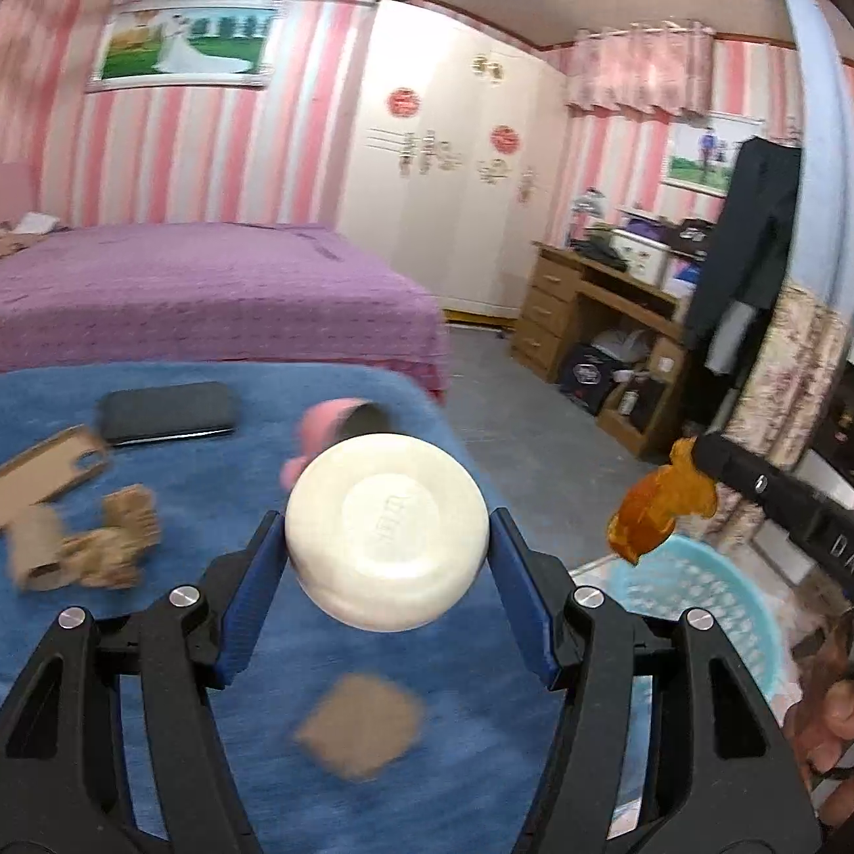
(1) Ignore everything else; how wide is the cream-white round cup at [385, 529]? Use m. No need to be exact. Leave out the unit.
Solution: 0.05
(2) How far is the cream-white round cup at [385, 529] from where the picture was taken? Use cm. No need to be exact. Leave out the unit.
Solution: 10
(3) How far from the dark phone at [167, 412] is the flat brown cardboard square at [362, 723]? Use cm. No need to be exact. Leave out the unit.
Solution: 33
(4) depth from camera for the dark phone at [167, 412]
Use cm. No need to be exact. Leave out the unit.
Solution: 37
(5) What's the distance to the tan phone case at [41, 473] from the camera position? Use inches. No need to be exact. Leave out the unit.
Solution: 11
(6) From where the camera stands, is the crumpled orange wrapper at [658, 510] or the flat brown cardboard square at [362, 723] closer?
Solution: crumpled orange wrapper
